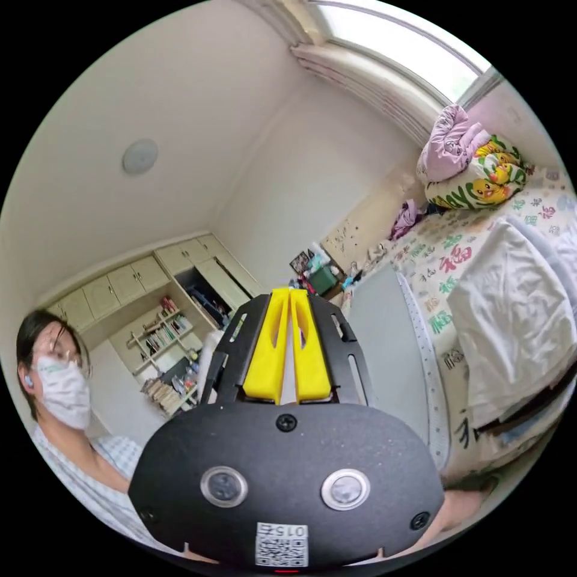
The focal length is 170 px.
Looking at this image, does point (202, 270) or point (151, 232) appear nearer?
point (151, 232)

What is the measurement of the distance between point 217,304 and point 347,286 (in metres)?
2.00

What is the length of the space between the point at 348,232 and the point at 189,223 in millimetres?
2576

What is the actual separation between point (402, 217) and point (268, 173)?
6.708ft

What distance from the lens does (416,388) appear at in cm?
38.5

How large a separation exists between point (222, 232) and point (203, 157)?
1608 millimetres

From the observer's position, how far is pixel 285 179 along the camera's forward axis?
7.389 ft

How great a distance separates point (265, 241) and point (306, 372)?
2.92m

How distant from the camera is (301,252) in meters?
2.64

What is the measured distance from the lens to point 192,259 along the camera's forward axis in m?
2.55

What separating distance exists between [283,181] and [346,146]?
106.9 cm

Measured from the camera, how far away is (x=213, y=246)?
3.06 m

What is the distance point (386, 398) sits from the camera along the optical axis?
452mm

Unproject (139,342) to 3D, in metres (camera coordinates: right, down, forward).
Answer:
(-2.045, 0.702, 1.742)

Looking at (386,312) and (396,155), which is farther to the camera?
(396,155)

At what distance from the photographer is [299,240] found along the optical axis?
257.5 cm

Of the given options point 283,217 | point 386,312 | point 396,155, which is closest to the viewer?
point 386,312

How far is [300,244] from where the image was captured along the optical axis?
2594 mm

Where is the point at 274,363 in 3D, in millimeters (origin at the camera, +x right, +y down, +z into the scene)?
(-5, 31, 69)

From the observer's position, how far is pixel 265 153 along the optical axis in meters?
2.16

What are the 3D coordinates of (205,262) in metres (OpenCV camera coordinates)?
(-1.406, -0.495, 2.719)

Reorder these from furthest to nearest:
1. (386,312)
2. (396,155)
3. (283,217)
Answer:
(283,217) → (396,155) → (386,312)
